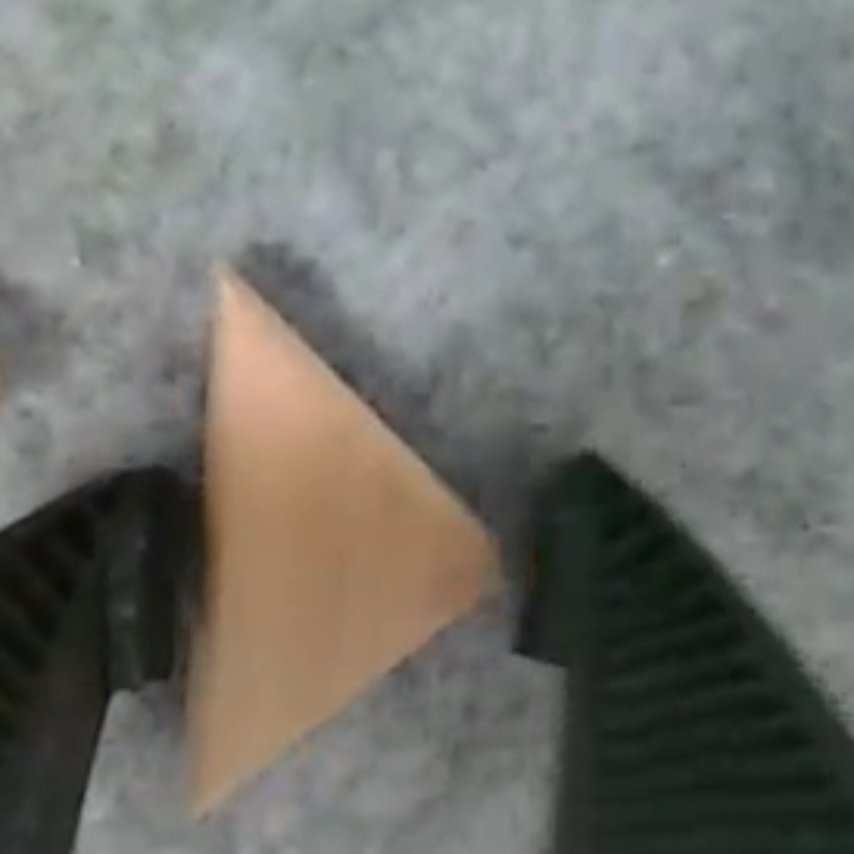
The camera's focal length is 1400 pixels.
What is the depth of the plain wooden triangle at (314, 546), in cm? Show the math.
Physical span ~ 2.3 cm
Opposite edges: (207, 540), (499, 559)
Span in the image = sqrt((499 - 207)**2 + (559 - 540)**2) = 293 px
Depth = focal length * physical span / span in the image = 1400 * 2.3 / 293 = 11.0 cm
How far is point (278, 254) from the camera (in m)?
0.11
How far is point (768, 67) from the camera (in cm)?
10.9
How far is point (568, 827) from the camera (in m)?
0.09
